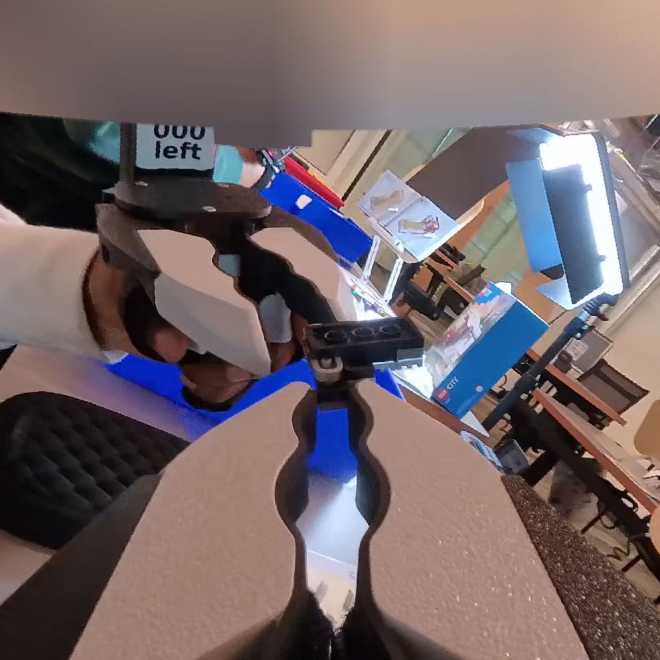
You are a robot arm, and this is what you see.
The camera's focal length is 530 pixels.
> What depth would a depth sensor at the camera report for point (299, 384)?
Roughly 4.9 inches.
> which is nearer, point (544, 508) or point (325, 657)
Point (544, 508).
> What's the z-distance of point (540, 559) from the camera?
Roughly 2.9 inches.
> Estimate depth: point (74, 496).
Roughly 11.6 inches.
